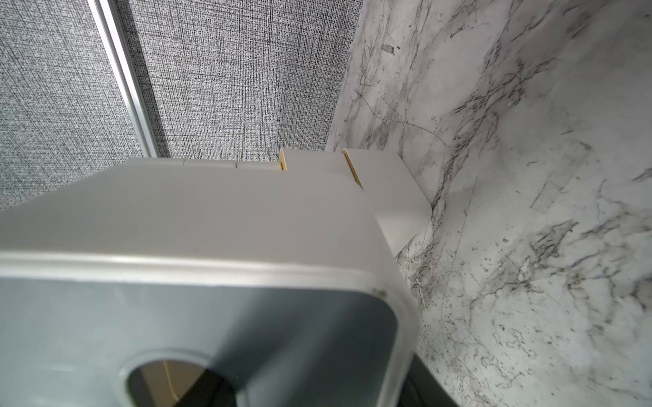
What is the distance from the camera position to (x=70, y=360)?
0.06 metres

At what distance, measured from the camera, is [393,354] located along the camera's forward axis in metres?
0.06

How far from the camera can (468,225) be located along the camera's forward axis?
0.899 ft

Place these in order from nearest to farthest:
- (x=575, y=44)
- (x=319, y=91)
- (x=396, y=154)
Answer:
(x=575, y=44) → (x=396, y=154) → (x=319, y=91)

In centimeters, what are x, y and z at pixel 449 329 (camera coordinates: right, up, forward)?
(15.7, -14.9, 30.5)

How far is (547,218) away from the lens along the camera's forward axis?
0.20 meters

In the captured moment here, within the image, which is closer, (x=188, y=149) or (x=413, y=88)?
(x=413, y=88)

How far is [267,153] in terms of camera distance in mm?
698

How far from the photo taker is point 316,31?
51.4 centimetres

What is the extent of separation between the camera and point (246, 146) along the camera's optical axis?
665mm

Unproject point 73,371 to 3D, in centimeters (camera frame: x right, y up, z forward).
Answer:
(-7.1, -4.4, 6.3)

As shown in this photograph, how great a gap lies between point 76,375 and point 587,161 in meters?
0.30

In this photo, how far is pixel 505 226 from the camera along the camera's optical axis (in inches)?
9.34

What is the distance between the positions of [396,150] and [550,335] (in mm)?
271

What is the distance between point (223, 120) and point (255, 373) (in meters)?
0.65

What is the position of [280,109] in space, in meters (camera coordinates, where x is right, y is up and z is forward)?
(-0.124, 0.236, 0.615)

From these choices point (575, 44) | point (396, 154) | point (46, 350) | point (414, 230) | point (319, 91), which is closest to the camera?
point (46, 350)

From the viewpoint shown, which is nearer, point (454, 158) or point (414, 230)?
point (454, 158)

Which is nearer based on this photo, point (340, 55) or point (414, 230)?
point (414, 230)

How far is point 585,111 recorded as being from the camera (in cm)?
18.0

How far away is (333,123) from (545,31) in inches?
18.47

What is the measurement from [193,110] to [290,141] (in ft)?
0.86

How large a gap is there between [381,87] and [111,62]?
1.705 ft
